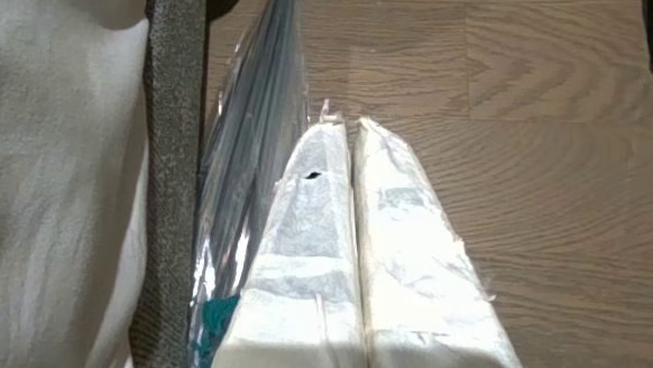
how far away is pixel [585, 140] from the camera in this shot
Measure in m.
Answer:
Pixel [585, 140] sits about 0.740 metres away.
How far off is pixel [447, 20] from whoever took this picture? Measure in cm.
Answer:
About 77.4 centimetres from the camera.
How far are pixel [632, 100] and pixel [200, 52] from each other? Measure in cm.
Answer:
My estimate is 44.9 centimetres.
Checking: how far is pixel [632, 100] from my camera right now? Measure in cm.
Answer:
75.4 centimetres or so.
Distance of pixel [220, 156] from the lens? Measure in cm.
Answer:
Close to 68.7 centimetres.
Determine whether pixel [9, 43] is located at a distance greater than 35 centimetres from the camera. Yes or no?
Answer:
No.
